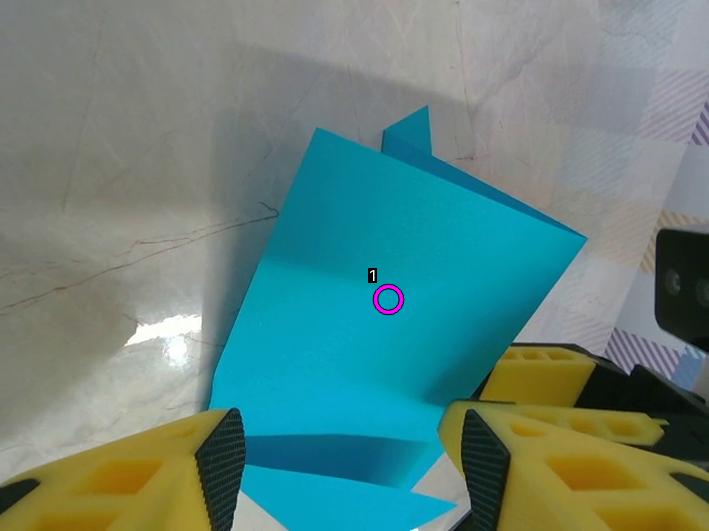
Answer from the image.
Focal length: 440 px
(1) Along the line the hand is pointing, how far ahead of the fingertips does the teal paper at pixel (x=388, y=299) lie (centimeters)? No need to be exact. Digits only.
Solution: 4
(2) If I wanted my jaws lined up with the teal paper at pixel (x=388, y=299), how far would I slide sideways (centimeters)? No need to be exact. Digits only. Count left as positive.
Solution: -1
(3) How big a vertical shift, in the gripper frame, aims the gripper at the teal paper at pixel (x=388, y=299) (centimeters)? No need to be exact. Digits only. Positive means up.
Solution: 1
